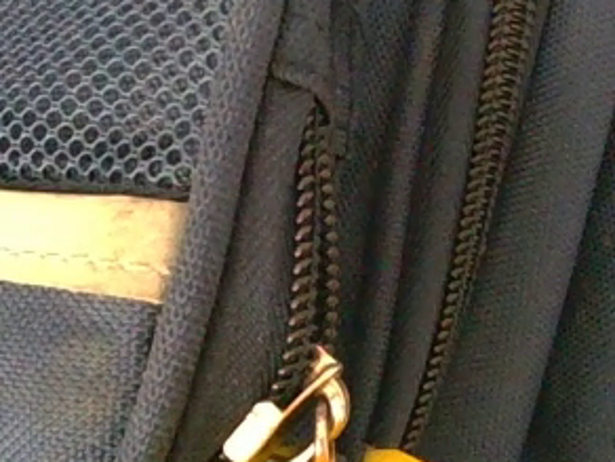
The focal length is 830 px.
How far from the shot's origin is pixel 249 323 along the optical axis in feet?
0.269

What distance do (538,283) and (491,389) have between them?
0.051 feet

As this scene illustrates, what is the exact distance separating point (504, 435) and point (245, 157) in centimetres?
5.8

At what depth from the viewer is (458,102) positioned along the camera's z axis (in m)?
0.100

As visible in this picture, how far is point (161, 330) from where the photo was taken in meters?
0.077

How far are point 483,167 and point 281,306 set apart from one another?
0.111 feet

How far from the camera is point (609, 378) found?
0.396ft

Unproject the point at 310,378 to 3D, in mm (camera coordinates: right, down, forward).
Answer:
(0, 15, 86)

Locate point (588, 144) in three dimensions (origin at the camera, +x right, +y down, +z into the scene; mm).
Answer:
(36, -11, 105)

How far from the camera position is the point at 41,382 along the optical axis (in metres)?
0.082

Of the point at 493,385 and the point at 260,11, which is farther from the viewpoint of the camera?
the point at 493,385

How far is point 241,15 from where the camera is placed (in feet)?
0.259

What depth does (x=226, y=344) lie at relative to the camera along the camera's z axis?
0.265 feet

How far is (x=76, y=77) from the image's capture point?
8.5cm

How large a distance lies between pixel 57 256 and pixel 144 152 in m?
0.013

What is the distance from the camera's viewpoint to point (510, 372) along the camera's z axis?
110 millimetres

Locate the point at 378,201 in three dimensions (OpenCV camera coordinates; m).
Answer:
(0.009, -0.004, 0.101)
